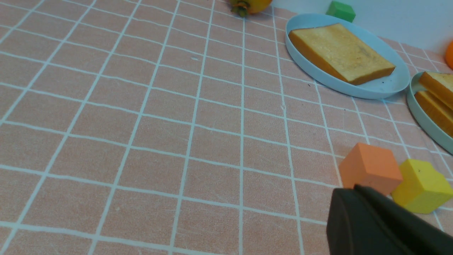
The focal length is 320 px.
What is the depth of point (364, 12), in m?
0.551
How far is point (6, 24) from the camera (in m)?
0.305
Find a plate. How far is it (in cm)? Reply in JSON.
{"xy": [383, 87], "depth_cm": 44.7}
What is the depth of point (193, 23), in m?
0.424
